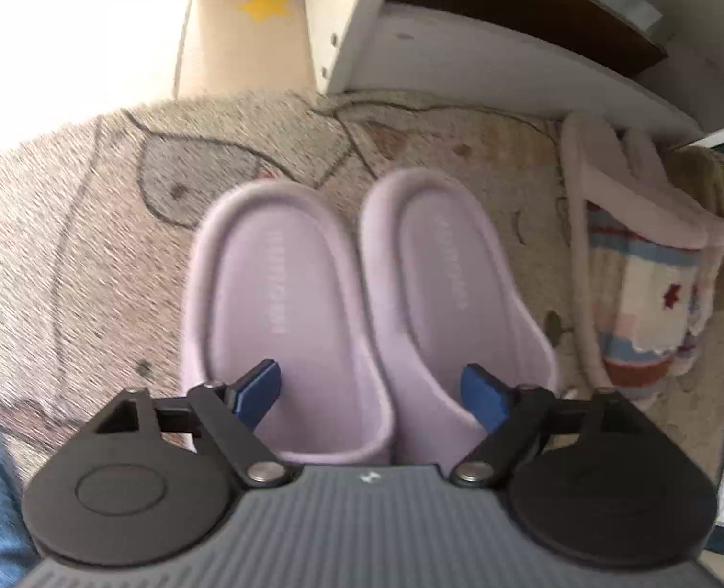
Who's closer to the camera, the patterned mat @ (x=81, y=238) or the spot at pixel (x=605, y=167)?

Pretty sure it's the patterned mat @ (x=81, y=238).

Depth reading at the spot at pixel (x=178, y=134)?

About 18.4 cm.

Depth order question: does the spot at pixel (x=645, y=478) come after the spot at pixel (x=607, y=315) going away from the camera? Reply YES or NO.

NO

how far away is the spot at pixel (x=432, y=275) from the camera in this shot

Maybe 16.5 cm.

